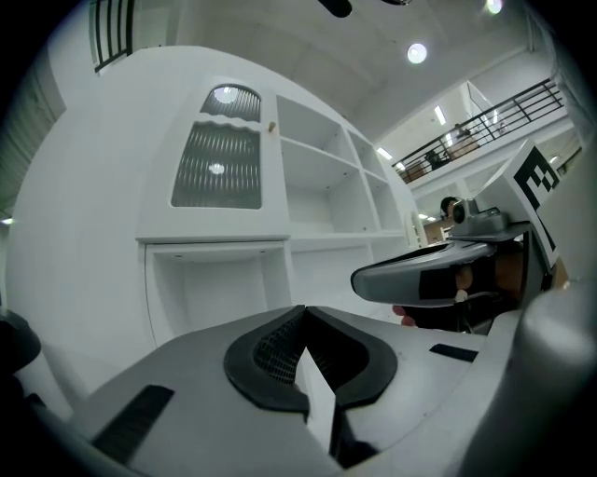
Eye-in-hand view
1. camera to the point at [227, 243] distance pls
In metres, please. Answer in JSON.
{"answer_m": 0.244}
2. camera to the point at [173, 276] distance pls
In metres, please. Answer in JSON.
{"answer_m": 0.250}
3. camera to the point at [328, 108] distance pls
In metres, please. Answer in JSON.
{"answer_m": 1.198}
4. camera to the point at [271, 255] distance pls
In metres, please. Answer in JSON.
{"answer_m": 0.363}
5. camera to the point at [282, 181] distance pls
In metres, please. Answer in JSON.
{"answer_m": 0.325}
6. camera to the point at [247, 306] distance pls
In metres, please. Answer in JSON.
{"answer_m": 0.413}
